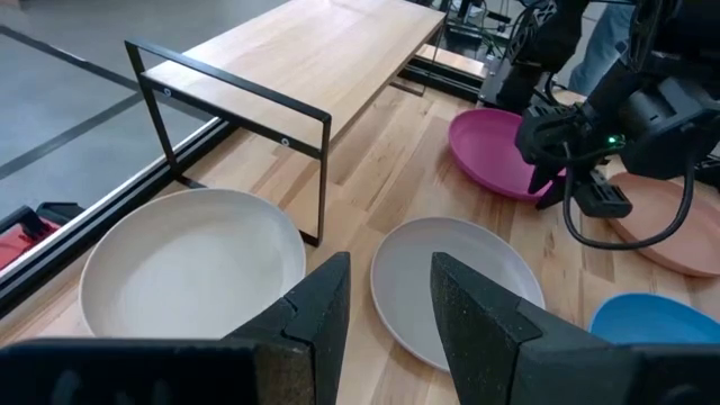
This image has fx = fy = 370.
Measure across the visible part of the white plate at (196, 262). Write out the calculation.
Real span ≈ 19.7 cm
Edges: (87, 263), (304, 263)
Span in pixels = 304 - 87 = 217 px
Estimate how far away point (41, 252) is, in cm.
34.7
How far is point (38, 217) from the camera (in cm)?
86.8
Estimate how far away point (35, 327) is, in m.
0.32
